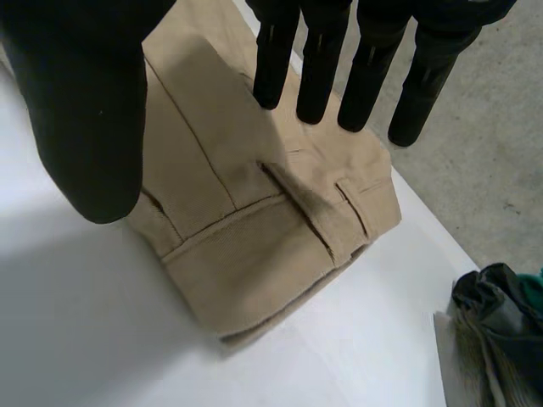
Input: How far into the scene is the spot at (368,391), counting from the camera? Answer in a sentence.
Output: I'd say 0.196 m.
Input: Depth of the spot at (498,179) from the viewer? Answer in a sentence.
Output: I'd estimate 0.588 m.
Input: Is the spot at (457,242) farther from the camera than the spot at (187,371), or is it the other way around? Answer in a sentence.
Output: The spot at (457,242), it's more distant.
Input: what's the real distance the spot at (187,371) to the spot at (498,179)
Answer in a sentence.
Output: They're about 0.641 m apart.
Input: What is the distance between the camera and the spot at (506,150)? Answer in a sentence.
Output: Its depth is about 0.575 m.
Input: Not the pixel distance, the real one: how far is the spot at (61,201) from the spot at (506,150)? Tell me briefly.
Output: approx 0.668 m
